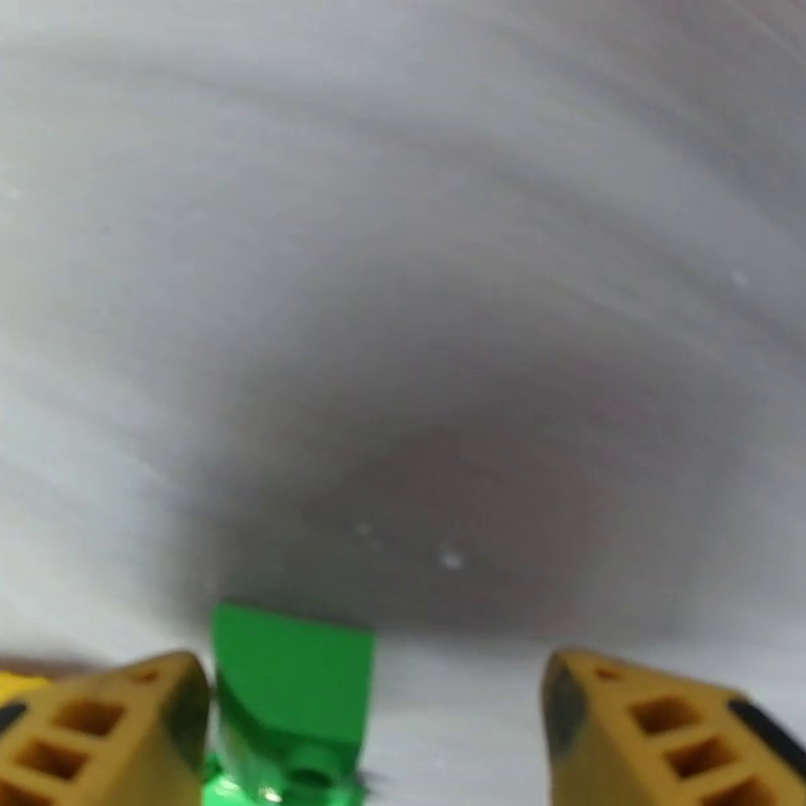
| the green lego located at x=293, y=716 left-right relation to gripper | left |
